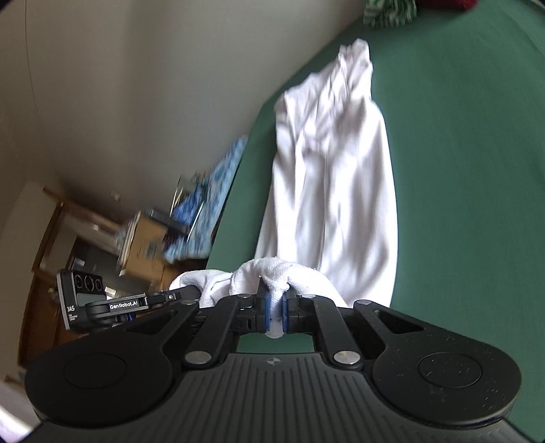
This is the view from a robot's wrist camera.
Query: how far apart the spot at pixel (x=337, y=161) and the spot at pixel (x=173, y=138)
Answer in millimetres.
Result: About 1005mm.
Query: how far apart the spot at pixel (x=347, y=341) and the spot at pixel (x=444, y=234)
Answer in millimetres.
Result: About 164mm.
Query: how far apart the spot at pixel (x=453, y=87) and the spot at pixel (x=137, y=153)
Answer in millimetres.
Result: About 1436mm.
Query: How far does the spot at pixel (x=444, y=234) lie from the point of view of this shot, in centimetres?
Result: About 17.5cm.
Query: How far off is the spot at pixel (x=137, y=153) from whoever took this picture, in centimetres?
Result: About 122.6cm.
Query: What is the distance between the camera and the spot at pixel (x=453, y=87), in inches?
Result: About 8.0in.
